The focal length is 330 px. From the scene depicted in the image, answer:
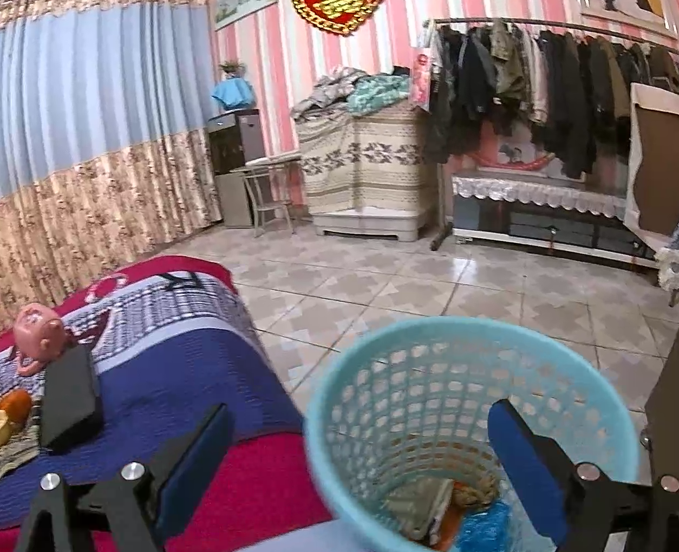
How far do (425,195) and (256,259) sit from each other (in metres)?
1.10

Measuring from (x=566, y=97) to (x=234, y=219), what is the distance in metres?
2.64

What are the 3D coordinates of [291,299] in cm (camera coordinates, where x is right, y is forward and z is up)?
(-21.7, 148.4, -10.5)

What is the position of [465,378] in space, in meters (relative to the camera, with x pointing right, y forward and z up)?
(0.133, 0.321, -0.107)

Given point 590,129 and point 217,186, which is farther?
point 217,186

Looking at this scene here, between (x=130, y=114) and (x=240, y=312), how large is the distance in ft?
8.50

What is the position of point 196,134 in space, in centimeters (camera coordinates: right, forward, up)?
(-128.8, 261.4, 129.1)

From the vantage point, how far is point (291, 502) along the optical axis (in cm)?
16.3

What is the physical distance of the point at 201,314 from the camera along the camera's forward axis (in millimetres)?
373

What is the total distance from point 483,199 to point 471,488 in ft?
5.51

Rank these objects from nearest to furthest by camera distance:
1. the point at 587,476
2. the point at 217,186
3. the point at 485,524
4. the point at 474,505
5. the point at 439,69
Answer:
the point at 587,476 < the point at 485,524 < the point at 474,505 < the point at 439,69 < the point at 217,186

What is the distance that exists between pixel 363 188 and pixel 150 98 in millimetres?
1985

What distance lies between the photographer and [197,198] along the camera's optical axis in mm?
2777

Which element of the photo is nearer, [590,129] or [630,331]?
[630,331]

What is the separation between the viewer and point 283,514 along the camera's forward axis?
0.15m

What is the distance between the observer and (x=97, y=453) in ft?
0.63

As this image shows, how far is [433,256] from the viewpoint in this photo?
174.1 centimetres

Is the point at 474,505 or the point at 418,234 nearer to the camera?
the point at 474,505

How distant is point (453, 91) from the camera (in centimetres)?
139.5

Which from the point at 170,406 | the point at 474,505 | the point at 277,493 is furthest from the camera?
the point at 474,505

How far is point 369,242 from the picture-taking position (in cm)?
204.8

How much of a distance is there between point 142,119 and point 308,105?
4.835 ft

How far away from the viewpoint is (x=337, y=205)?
2065 millimetres
